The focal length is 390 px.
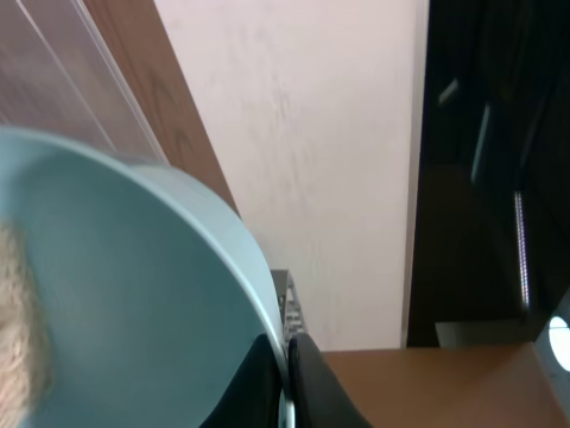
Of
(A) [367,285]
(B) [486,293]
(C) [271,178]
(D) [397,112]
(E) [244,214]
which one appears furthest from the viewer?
(B) [486,293]

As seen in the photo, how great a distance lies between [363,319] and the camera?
115.2 cm

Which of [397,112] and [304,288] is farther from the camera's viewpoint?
[304,288]

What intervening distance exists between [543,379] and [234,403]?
139.8cm

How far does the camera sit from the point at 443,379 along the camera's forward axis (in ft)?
3.871

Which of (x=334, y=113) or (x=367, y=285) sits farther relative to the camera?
(x=367, y=285)

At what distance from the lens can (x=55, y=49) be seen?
236 millimetres

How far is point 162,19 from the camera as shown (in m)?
0.548

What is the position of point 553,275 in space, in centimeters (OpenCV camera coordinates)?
(77.0, 17.5, 109.2)

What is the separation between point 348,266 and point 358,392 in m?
0.499

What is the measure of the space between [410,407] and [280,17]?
111.3 centimetres

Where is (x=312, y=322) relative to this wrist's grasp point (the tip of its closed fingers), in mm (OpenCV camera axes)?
(86, 297, 1080)

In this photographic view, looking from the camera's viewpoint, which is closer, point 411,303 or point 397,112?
point 397,112

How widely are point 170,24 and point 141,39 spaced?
78 mm

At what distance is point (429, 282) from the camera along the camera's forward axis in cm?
110.3

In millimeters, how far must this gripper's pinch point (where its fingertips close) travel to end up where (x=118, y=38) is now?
460

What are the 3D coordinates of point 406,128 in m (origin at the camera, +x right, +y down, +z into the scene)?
(0.213, -0.148, 0.672)

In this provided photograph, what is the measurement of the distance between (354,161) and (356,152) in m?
0.019

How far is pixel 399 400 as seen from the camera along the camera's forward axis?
1.164 metres

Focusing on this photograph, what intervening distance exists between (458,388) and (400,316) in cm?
28.6

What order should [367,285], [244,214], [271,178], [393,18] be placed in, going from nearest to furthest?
[393,18] → [271,178] → [244,214] → [367,285]

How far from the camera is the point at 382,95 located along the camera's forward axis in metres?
0.628

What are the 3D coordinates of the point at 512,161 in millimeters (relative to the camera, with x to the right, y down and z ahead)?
(472, -110, 794)

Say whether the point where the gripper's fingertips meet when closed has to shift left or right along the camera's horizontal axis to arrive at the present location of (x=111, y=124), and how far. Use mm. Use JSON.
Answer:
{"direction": "left", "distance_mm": 124}

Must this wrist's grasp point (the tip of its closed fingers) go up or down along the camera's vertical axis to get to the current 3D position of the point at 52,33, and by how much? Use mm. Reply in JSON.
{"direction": "up", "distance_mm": 142}

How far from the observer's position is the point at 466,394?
1.138m

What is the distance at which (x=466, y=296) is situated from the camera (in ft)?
3.808
